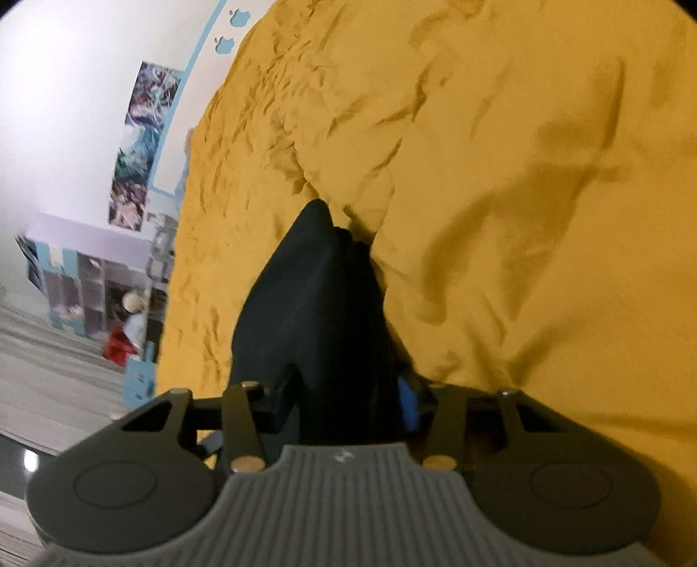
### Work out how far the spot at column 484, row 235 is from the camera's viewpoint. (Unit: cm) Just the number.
9.9

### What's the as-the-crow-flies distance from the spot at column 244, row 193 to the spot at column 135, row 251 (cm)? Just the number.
202.8

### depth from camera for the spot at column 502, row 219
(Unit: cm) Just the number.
9.2

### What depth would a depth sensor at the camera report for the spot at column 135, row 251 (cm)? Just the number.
204.9

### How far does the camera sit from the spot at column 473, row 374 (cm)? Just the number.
10.2

